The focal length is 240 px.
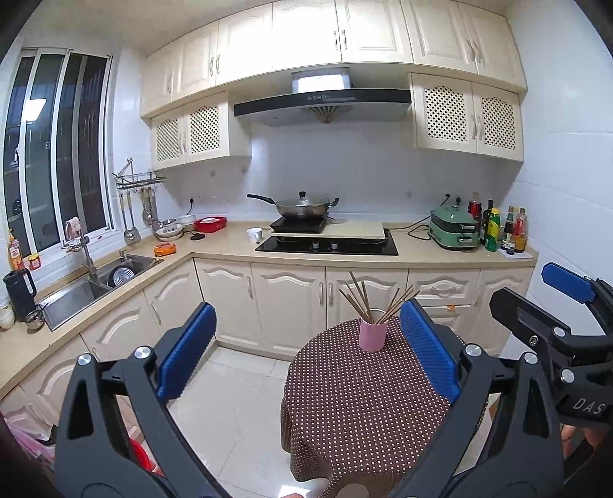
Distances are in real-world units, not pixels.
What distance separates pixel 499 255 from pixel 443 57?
3.393 ft

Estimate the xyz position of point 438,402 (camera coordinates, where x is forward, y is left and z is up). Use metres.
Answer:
(0.386, -0.301, -0.385)

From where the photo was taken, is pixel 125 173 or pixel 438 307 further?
pixel 125 173

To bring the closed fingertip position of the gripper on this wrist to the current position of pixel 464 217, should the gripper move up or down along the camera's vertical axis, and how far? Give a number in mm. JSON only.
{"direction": "up", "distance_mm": 129}

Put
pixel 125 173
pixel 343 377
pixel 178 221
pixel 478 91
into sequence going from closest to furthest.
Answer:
1. pixel 343 377
2. pixel 478 91
3. pixel 125 173
4. pixel 178 221

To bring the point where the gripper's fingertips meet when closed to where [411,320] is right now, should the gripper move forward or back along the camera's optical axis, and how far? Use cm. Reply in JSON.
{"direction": "back", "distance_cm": 4.0}

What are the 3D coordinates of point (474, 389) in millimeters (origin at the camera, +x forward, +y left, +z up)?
(44, -48, -44)

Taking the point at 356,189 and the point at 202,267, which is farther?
the point at 356,189

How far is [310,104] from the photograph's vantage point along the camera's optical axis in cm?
93.2

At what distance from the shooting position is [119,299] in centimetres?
72.4

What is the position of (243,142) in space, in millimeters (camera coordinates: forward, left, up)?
(1414, 427, 614)

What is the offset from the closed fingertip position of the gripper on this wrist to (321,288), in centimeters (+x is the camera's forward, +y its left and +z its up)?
(98.5, -6.1, -21.3)

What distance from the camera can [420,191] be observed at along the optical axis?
1.362 m

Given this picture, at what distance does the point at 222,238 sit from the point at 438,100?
1494 mm

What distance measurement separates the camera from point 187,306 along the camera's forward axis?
1190 mm

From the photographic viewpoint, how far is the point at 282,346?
130.8cm

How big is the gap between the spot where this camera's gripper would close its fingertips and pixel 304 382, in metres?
0.500

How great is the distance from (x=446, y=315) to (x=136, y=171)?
6.930ft

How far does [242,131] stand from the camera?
4.554 feet

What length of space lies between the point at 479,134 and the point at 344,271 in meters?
1.025

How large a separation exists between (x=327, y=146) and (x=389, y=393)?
136.1 cm

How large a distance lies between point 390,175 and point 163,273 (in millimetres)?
1411

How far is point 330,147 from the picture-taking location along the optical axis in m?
1.422

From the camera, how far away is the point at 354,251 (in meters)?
1.130

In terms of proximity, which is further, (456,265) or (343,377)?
(456,265)

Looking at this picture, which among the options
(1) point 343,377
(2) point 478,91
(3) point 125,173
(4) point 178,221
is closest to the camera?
(1) point 343,377

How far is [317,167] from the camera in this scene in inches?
58.32
